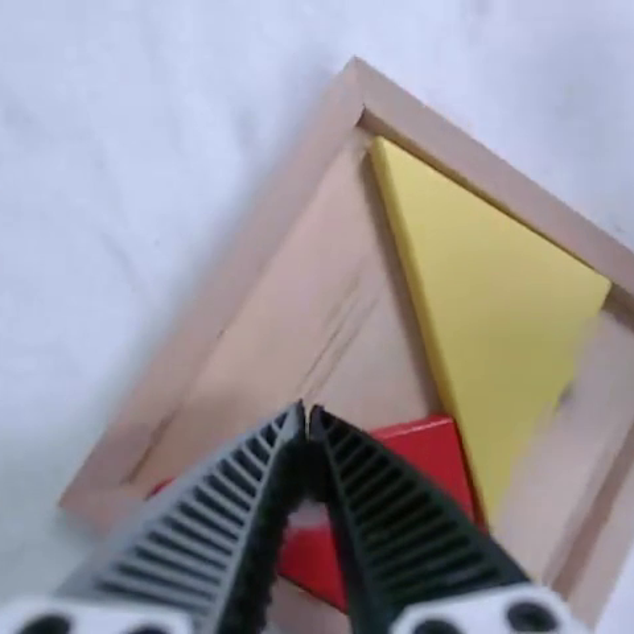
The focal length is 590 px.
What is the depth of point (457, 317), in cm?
14.7
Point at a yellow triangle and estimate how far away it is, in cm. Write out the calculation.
Position in the image: (506, 304)
Edge pixels: (422, 333), (608, 281)
Size in pixels = √((608 - 422)² + (333 - 281)²) = 193 px
True size ≈ 5.1 cm
Depth = focal length · true size / size in pixels = 590 · 5.1 / 193 = 15.6 cm
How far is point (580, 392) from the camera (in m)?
0.155
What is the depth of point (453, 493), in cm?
14.5
